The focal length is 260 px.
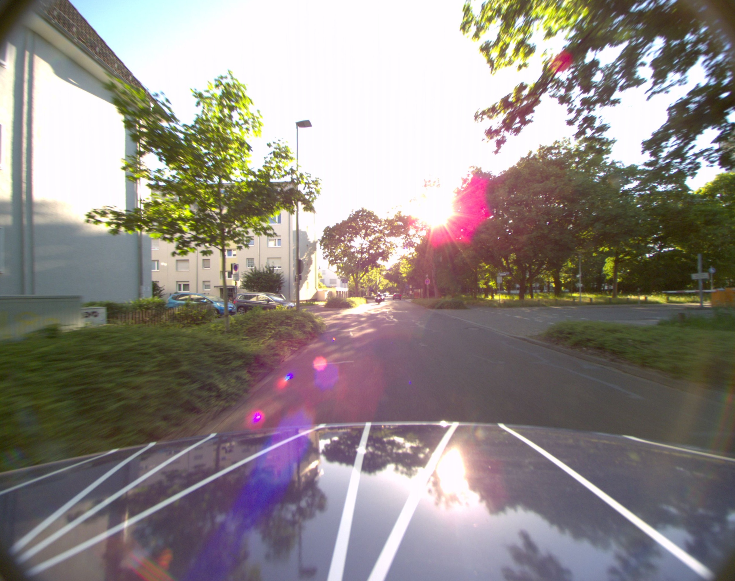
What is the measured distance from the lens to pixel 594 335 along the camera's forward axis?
6.73 m

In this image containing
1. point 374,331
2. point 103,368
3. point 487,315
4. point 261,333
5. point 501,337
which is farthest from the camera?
point 487,315

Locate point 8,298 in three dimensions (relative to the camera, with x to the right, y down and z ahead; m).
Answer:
(-10.79, 0.15, 7.72)

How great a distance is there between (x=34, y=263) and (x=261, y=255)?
24.0m

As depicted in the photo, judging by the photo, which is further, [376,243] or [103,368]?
[376,243]

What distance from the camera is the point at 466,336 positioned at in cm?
973

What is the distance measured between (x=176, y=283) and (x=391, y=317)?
30.2m

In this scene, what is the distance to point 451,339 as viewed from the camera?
9067 millimetres

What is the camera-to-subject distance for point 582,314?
15067 mm

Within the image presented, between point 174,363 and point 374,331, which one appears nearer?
point 174,363

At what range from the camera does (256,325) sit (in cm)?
772

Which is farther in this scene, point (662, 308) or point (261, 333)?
point (662, 308)

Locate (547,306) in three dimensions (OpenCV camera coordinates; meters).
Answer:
(14.69, 1.05, 21.21)

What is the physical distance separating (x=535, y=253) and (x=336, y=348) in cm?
1993

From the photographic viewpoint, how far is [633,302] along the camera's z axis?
20.9 meters

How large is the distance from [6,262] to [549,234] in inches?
1154

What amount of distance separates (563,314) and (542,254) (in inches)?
276

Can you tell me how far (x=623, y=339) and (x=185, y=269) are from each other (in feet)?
130

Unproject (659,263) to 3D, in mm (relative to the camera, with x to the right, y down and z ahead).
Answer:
(30297, -3084, 26947)

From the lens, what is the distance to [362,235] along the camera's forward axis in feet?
153

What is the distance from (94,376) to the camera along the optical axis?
2837 millimetres

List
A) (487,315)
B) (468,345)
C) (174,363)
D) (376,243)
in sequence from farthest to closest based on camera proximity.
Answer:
(376,243), (487,315), (468,345), (174,363)

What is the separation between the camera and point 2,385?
2359mm
